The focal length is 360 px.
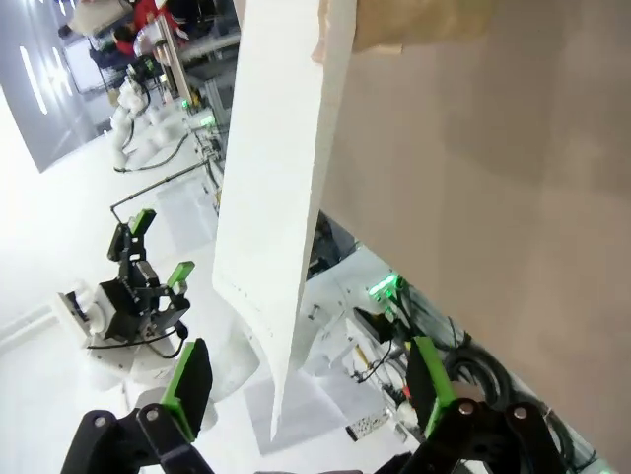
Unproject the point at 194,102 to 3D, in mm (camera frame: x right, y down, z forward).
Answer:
(-850, -999, 2280)

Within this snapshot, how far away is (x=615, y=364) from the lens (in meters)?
0.22

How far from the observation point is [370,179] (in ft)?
1.62

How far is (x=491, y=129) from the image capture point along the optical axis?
26.5 centimetres

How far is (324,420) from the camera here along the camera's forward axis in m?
1.15

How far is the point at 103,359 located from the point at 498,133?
51.2 centimetres

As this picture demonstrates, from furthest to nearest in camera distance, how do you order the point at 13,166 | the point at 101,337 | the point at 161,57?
1. the point at 13,166
2. the point at 161,57
3. the point at 101,337

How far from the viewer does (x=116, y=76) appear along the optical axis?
319.6 cm

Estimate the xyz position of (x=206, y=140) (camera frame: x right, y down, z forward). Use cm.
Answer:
(-82.6, -78.6, 254.5)

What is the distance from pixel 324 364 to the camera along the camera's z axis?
121.3cm

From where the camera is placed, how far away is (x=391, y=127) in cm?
39.2

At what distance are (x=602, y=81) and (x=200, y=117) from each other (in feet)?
7.79

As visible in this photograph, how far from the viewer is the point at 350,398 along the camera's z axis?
1.20 m

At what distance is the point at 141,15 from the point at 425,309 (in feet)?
11.81

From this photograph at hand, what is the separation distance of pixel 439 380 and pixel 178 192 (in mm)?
2989

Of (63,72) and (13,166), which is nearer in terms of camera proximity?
(13,166)

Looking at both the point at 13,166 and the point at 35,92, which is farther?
the point at 35,92
